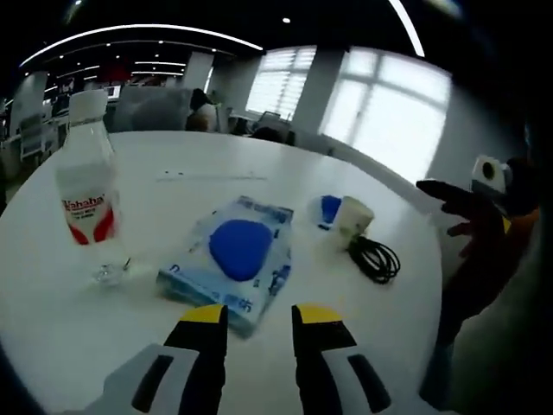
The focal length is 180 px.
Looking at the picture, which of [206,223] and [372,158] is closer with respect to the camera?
[206,223]

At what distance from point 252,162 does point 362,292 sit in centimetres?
46.2

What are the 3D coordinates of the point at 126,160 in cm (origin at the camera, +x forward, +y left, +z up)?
(37.2, 39.2, 15.1)

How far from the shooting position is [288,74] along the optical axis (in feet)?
9.253

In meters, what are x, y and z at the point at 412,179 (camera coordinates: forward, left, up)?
(1.659, -1.680, 0.428)

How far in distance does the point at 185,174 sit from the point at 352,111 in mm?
2654

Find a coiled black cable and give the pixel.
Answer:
(376, 258)

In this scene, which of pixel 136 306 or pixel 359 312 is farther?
pixel 359 312

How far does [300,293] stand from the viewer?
208 mm

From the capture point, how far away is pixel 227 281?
0.192 meters

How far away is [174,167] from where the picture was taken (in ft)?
1.306

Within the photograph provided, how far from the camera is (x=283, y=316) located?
0.177 meters

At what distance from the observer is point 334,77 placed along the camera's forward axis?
215.8 cm

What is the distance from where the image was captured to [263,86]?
133.50 inches

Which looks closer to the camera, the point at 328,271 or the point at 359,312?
the point at 359,312

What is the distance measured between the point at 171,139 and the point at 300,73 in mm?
3231

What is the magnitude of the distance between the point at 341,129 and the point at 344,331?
2839 mm

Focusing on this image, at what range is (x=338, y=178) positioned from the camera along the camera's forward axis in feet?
2.263
